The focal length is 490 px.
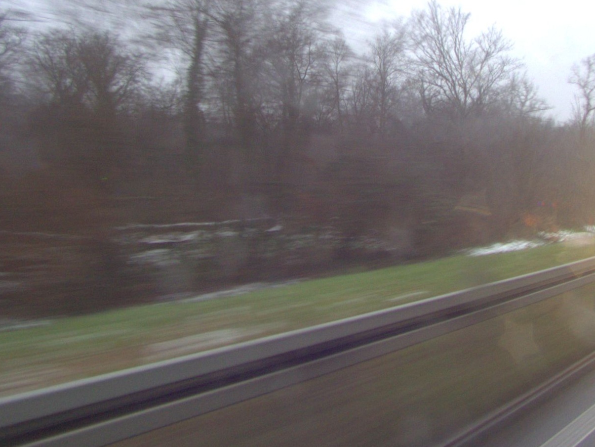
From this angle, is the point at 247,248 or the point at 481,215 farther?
the point at 481,215

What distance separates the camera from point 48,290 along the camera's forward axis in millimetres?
9590

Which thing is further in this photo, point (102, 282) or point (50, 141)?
point (102, 282)

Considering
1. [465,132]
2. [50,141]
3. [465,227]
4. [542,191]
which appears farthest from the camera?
[465,132]

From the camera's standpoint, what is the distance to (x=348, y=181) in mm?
12060

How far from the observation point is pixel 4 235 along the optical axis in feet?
28.0

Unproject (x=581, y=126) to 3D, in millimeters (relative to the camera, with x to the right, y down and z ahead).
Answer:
(22515, -7283, 36624)

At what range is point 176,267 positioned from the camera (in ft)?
32.3

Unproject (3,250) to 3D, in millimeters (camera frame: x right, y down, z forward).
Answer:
(-4622, 394, 8231)

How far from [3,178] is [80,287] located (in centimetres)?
246

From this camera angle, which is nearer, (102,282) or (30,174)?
(30,174)

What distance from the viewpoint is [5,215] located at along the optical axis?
812 centimetres

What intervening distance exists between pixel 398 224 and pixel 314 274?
14.1 ft

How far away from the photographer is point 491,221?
17564 millimetres

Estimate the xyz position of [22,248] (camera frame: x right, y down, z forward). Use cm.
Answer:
(-429, 37, 815)

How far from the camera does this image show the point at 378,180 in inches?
486

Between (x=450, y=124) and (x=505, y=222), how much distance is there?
21997 millimetres

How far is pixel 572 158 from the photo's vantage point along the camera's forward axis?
3698 cm

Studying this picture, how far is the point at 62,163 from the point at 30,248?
1.50 metres

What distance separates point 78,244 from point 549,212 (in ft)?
67.5

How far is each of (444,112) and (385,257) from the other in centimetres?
2745

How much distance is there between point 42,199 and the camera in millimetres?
8377

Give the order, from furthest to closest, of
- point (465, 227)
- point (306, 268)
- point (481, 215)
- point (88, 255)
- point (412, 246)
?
point (481, 215) > point (465, 227) > point (412, 246) > point (306, 268) > point (88, 255)
